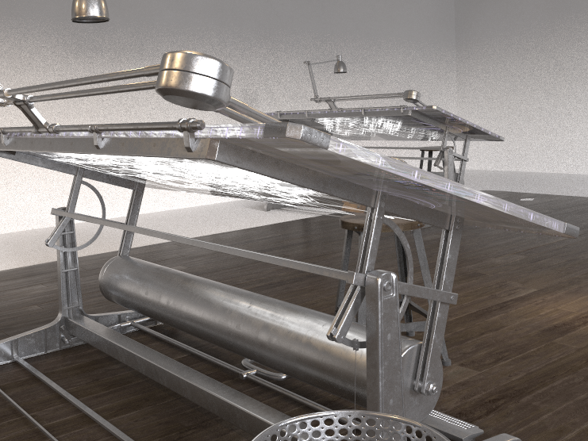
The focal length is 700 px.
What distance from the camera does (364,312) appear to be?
2.53 meters

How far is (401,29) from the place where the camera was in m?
8.88

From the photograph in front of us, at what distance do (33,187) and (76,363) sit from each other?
146 inches

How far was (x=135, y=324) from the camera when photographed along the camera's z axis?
298cm

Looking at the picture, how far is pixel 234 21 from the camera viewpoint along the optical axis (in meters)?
7.22

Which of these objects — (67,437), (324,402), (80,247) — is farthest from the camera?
(80,247)

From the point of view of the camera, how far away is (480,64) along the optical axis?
937cm

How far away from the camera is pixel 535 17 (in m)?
8.69

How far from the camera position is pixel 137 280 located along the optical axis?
2.63 meters

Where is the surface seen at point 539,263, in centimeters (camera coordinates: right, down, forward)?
(138, 24, 408)

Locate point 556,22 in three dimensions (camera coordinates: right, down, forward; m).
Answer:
(3.16, -2.39, 8.50)

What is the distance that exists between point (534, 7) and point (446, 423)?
25.8ft

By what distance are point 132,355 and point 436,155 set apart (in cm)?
766

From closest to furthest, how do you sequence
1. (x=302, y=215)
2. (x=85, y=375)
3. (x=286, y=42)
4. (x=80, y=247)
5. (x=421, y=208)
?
(x=421, y=208), (x=85, y=375), (x=80, y=247), (x=302, y=215), (x=286, y=42)

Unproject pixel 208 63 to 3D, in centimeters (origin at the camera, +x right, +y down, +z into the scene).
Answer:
(-13, -24, 105)

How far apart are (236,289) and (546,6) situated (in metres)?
7.61

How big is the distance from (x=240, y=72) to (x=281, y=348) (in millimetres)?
5710

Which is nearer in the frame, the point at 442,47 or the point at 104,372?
the point at 104,372

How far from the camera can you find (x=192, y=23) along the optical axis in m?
6.89

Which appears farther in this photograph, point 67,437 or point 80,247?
point 80,247

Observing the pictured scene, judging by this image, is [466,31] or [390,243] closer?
[390,243]

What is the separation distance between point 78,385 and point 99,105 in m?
4.30

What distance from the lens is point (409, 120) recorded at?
5620 mm
